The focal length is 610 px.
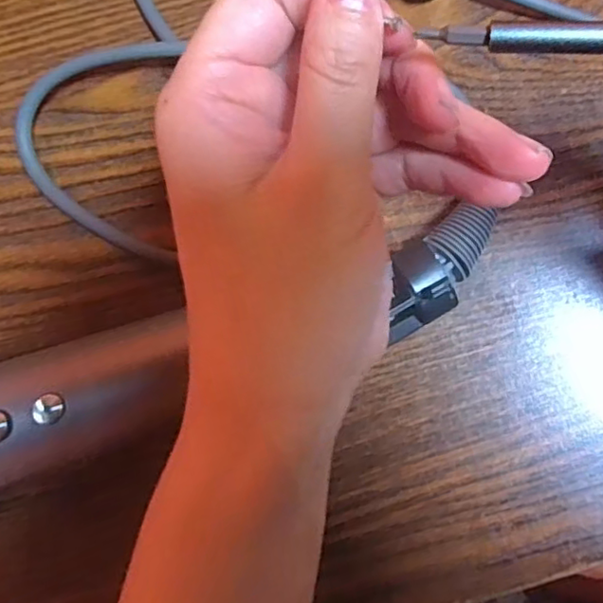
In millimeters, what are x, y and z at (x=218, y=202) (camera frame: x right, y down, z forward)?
(-17, -22, 130)

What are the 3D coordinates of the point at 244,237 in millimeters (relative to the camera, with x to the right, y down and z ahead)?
(-11, -14, 129)

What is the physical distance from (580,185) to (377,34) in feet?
0.527

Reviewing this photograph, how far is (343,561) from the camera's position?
0.264 meters

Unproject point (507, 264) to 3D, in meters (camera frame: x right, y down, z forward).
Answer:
(0.088, -0.016, 0.250)

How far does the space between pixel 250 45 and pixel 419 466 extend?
0.185 m

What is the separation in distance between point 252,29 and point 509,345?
0.173 meters

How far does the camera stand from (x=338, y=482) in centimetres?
26.2

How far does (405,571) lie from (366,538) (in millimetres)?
19

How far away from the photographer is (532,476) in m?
0.249

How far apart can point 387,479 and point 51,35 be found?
9.78 inches

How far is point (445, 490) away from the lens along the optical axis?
0.256 metres

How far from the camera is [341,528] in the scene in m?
0.262

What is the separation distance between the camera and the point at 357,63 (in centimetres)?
12.1

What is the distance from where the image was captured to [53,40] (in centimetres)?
28.5

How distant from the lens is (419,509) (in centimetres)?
25.7

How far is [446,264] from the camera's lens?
23.0 cm

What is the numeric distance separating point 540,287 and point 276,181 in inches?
6.41
